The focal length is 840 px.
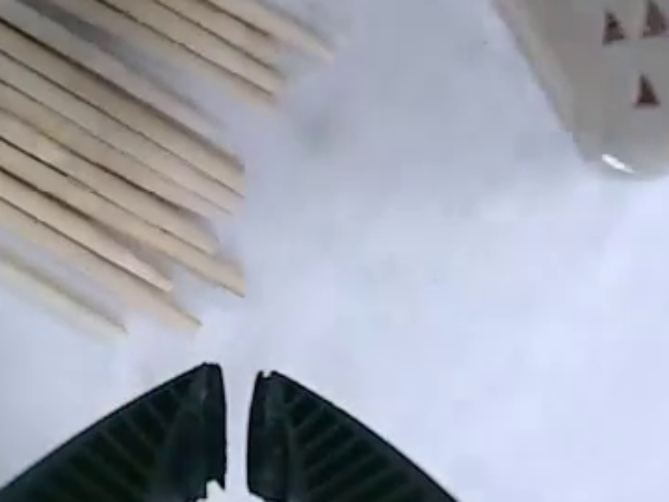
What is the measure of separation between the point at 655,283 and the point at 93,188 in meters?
0.145

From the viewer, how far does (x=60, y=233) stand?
0.196 m

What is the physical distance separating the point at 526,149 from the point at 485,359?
0.178 feet

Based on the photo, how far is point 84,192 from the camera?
19.5 centimetres

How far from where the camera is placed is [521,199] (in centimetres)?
21.6

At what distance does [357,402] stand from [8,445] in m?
0.088

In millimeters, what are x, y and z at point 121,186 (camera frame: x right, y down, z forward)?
(-51, -15, 196)

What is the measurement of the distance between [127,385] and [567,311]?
0.114 meters

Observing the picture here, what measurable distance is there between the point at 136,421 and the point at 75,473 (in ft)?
0.046

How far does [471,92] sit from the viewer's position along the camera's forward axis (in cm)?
21.1

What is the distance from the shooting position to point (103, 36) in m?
0.192

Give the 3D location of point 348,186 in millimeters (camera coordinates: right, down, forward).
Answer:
(3, -16, 207)

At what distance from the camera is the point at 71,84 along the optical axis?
0.629ft

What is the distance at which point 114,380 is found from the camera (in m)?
0.204

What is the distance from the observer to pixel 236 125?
7.88 inches

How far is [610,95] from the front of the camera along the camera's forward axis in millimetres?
186

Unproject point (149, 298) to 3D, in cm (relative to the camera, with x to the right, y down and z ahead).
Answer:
(-4.5, 1.2, 20.2)

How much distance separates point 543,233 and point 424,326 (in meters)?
0.038
